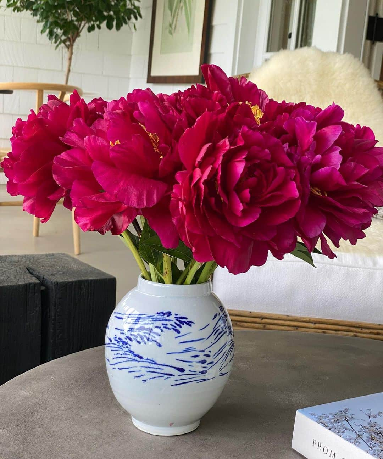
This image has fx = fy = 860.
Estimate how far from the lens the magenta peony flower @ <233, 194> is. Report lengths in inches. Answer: 38.1
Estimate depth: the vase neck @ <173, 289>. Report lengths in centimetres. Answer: 114.8
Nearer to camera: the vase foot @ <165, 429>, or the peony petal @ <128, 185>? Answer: peony petal
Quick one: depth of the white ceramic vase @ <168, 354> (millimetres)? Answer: 1129
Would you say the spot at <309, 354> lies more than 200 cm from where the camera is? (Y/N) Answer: N.
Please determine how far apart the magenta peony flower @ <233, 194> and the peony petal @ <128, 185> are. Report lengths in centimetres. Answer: 12.2
